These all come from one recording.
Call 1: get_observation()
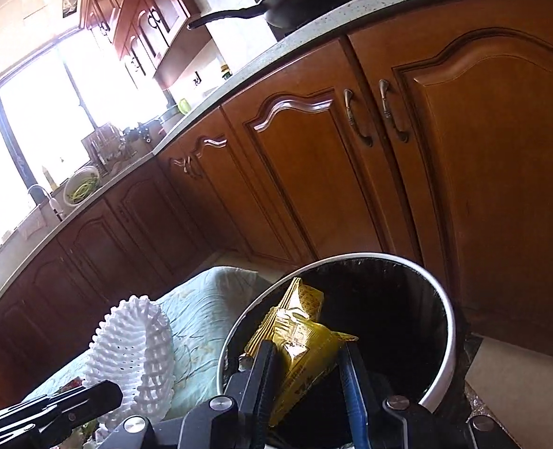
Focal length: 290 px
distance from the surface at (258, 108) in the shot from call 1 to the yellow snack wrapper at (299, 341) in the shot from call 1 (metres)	0.634
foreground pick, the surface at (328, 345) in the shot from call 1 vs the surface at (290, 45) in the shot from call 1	surface at (328, 345) in the shot from call 1
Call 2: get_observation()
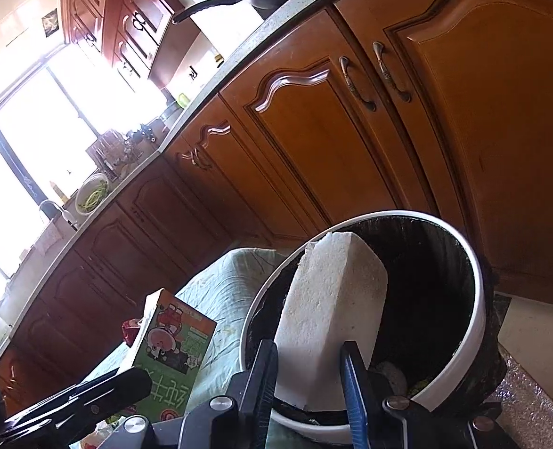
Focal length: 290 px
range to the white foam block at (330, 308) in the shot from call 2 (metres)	0.119
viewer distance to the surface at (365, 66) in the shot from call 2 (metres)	0.411
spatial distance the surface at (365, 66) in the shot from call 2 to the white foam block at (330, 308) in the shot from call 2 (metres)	0.436
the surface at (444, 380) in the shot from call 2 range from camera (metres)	0.113
